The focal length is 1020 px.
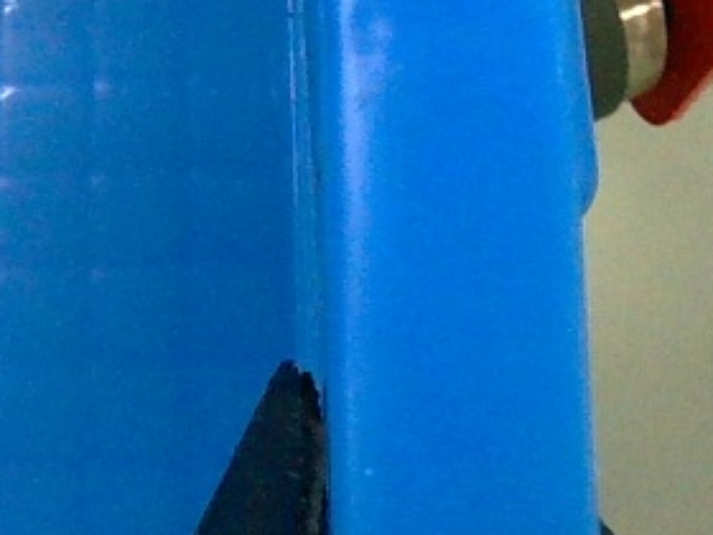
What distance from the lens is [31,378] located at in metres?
0.21

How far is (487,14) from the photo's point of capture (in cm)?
6.5

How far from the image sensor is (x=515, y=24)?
0.07 metres

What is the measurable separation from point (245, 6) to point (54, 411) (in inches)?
3.81

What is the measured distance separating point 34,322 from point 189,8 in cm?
7.6

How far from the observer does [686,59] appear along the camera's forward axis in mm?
276

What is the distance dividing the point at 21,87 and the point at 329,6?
0.17 m

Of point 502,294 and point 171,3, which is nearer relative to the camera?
point 502,294

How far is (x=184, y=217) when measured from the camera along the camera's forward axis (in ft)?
0.72

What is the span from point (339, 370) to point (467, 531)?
0.48 inches

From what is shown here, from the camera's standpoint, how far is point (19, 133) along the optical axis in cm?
21.6

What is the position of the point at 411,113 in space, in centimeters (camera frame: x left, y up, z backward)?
(-0.3, 1.0, -6.5)

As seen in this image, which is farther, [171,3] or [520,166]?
[171,3]

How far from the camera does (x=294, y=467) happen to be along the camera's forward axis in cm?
7.1

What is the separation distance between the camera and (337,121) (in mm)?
65

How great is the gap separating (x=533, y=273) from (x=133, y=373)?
161mm

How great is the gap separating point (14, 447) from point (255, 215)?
0.07 meters

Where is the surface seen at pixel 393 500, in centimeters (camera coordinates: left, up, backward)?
(-0.2, -1.4, -6.5)

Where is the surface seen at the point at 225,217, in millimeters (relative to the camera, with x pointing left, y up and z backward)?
(28, 11, -219)

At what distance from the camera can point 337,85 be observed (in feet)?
0.21
